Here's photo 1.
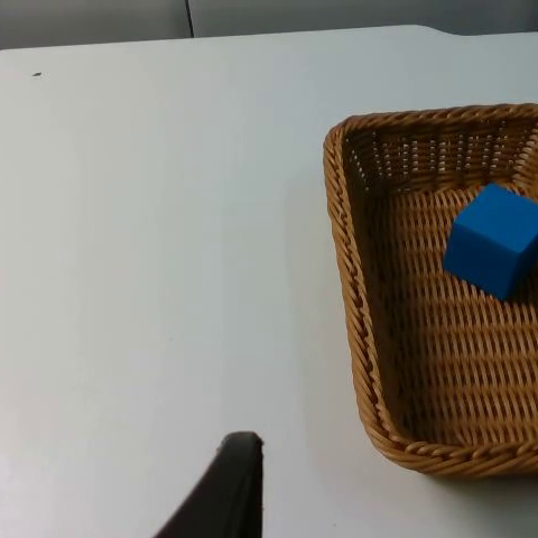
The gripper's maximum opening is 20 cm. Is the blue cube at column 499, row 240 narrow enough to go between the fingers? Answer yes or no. yes
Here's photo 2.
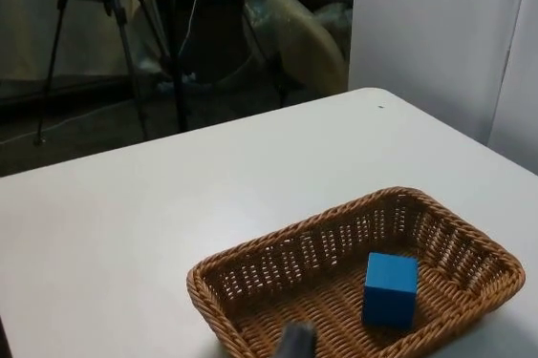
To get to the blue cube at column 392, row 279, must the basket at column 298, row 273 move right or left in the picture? right
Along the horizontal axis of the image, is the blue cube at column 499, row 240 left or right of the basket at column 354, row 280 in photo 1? right
